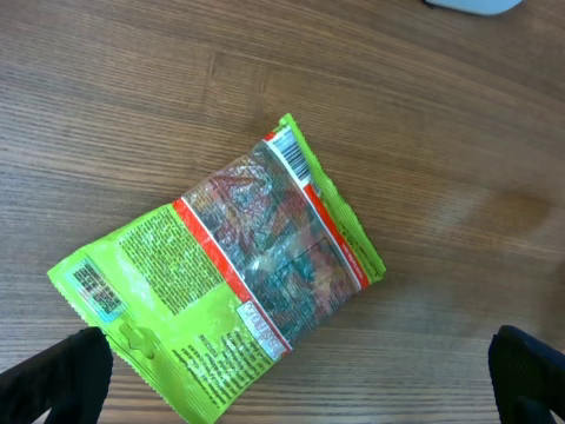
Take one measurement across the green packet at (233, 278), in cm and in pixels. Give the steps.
Actual size ≈ 17.9 cm
Opposite edges: (118, 353), (347, 205)
Size in the image = √((347 − 118)² + (353 − 205)²) = 273 px
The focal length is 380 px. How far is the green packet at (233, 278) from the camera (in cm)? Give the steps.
Depth = focal length × actual size / size in the image = 380 × 17.9 / 273 = 24.9 cm
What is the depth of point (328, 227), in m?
0.261
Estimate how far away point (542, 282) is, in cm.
36.6
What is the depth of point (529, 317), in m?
0.363
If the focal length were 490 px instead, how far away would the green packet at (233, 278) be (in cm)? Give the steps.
Depth = focal length × actual size / size in the image = 490 × 17.9 / 273 = 32.1 cm
